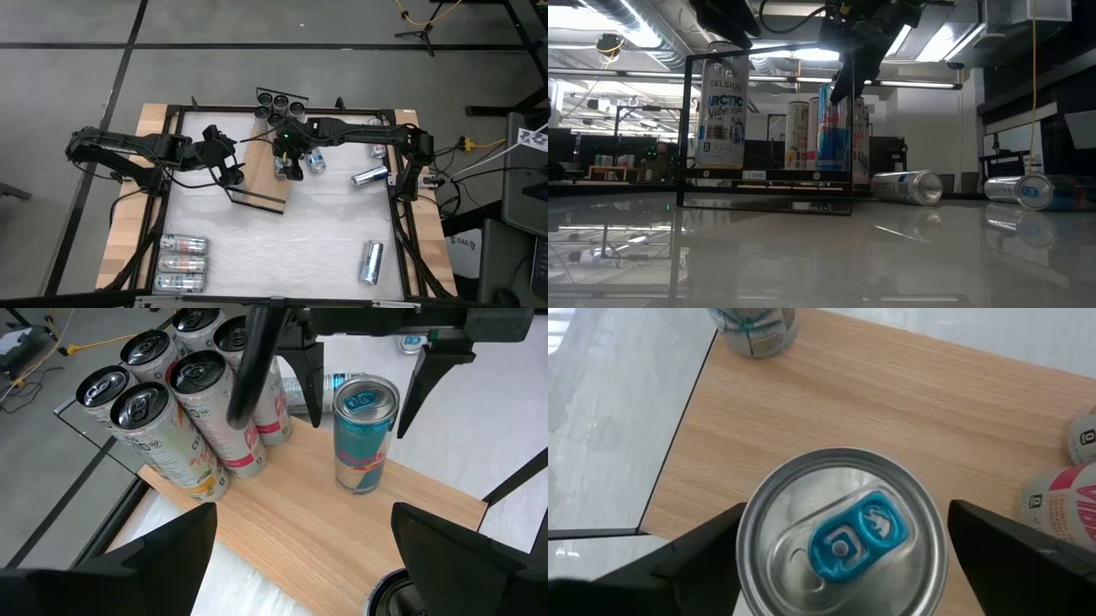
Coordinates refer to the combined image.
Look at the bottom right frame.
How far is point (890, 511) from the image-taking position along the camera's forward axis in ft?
0.272

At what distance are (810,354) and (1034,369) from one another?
161 mm

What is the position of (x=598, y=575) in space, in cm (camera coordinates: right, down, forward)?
(-18.9, 9.5, 25.6)

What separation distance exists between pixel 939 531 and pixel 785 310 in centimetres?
17.1

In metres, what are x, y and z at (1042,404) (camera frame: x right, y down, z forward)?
(0.155, -0.040, 0.216)

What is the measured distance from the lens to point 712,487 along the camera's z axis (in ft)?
0.720

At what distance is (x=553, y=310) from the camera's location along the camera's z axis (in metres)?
0.301

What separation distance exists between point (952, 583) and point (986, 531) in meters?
0.136

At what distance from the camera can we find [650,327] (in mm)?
292

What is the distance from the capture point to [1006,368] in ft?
0.729

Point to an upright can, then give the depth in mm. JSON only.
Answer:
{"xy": [841, 547], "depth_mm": 81}

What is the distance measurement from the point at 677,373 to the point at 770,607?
26.3cm

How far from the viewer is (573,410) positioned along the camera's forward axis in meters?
0.281

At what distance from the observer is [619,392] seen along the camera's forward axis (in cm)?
28.2

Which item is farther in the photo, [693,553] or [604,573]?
[604,573]

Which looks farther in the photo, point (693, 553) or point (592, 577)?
point (592, 577)

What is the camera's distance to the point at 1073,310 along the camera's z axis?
0.897 ft

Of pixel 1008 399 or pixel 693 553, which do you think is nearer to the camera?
pixel 693 553
